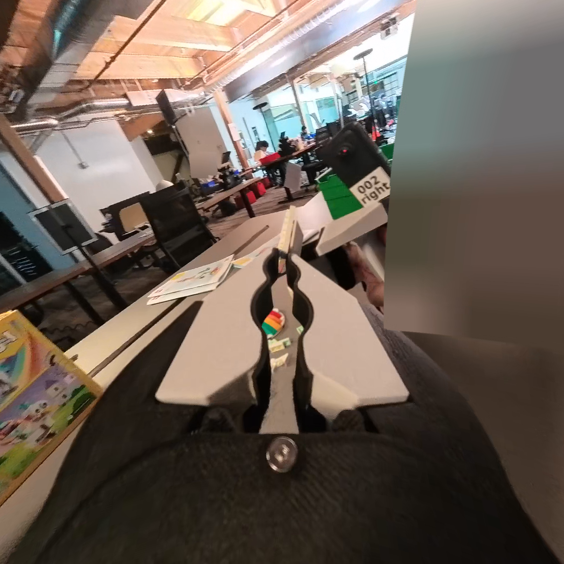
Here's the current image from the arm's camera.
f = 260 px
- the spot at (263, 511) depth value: 4.3 centimeters
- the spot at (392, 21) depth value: 483.6 centimeters
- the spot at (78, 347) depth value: 50.3 centimeters
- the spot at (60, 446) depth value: 28.5 centimeters
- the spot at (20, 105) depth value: 368.0 centimeters
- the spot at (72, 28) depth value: 256.0 centimeters
